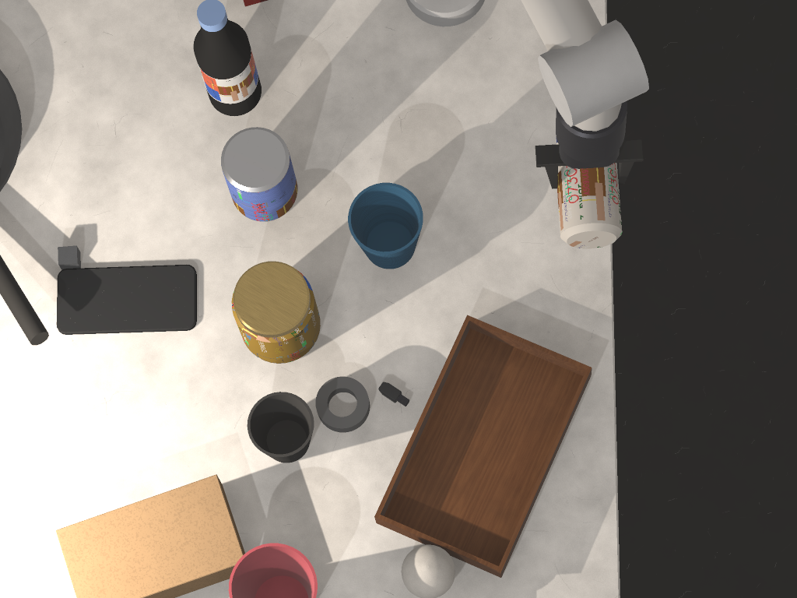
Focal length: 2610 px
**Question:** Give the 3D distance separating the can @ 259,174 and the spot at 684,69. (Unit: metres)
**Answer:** 1.04m

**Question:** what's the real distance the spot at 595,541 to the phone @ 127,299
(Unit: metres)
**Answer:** 0.57m

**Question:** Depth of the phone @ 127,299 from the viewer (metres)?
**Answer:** 2.85m

